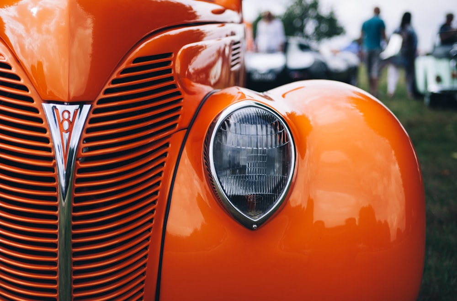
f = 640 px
The estimated depth of the point at column 128, row 25 from the camera is one hundred thirty-three centimetres.
The estimated depth of the headlight glass lens at column 251, row 162 from the camera is one hundred thirty-three centimetres.
Measured point to point, the chrome headlight bezel at column 286, row 171 and the headlight glass lens at column 251, row 162 are eight centimetres apart.
The z-distance from the camera to the chrome headlight bezel at column 286, row 171 is one hundred thirty-three centimetres.
From the lens, the point at column 364, row 187 is about one hundred thirty-four centimetres away.
